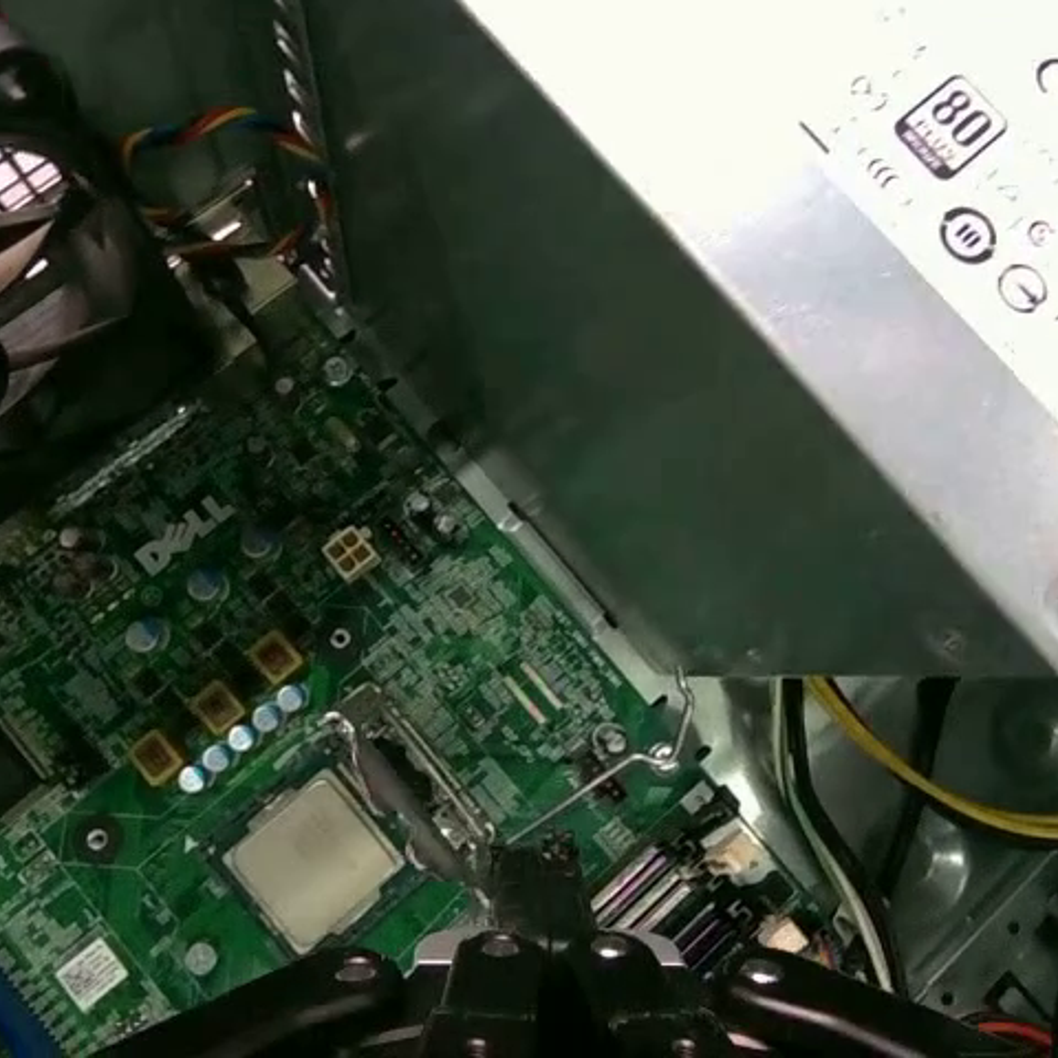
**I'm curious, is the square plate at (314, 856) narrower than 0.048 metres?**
Yes.

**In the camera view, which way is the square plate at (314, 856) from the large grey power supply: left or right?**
Left.

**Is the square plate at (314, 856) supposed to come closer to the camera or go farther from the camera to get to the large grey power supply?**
Closer.

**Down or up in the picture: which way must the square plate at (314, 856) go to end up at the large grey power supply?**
Up.

